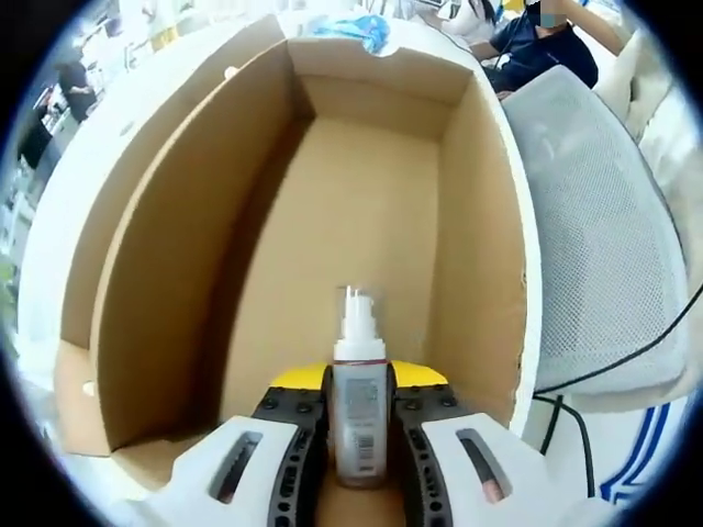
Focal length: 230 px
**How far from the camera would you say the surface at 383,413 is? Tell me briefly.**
I'd estimate 9.3 centimeters.

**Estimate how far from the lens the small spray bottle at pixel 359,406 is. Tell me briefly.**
The camera is 9.7 centimeters from the small spray bottle at pixel 359,406.

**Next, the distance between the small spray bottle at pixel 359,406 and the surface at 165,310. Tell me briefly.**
Estimated: 10.9 centimeters.

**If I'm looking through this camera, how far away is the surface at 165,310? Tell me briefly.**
8.5 centimeters, roughly.

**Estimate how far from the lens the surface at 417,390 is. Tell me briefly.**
7.8 centimeters or so.

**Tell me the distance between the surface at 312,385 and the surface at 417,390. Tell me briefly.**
approx 4.2 centimeters

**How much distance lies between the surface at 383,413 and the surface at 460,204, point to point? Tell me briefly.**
It's about 12.8 centimeters.

